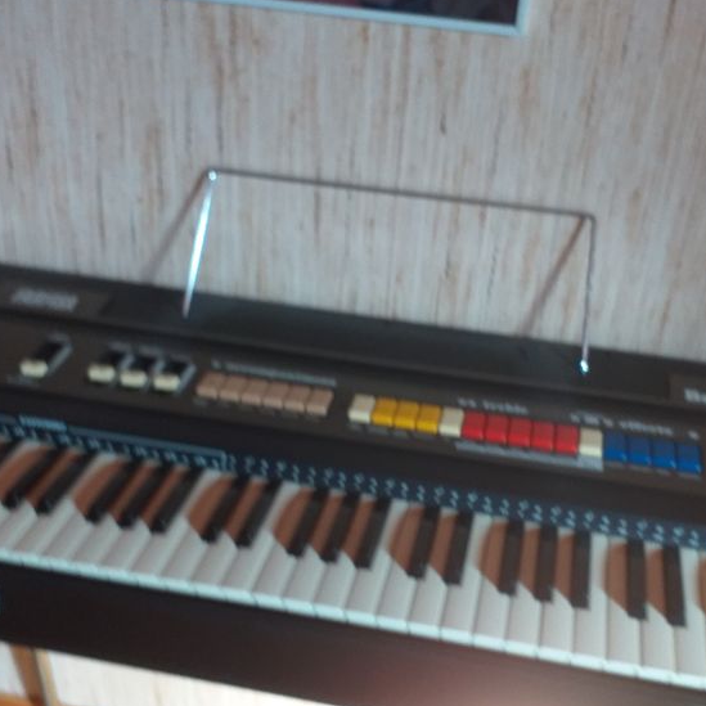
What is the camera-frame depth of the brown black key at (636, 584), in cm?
76.6
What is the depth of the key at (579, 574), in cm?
78.1
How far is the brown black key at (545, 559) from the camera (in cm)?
78.5
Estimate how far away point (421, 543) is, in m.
0.79
